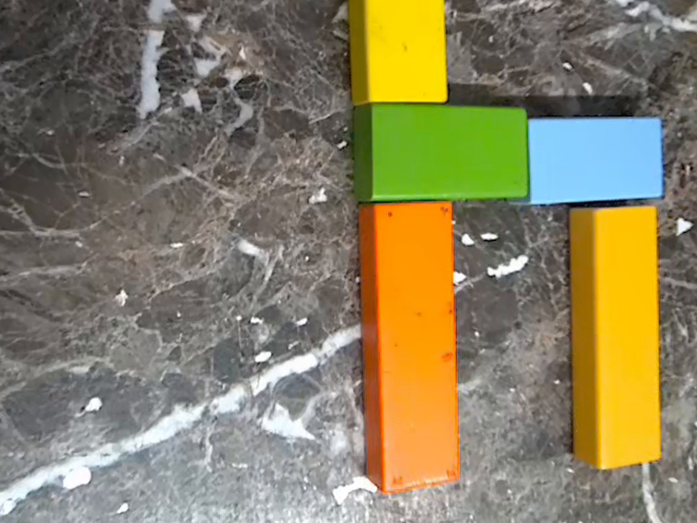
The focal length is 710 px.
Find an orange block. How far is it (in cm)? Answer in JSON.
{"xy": [409, 231], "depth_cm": 23.5}
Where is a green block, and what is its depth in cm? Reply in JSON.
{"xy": [430, 151], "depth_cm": 23.7}
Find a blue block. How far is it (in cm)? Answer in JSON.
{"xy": [592, 160], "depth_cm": 26.0}
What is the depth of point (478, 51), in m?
0.26
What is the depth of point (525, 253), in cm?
26.8
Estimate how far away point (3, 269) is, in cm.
20.8
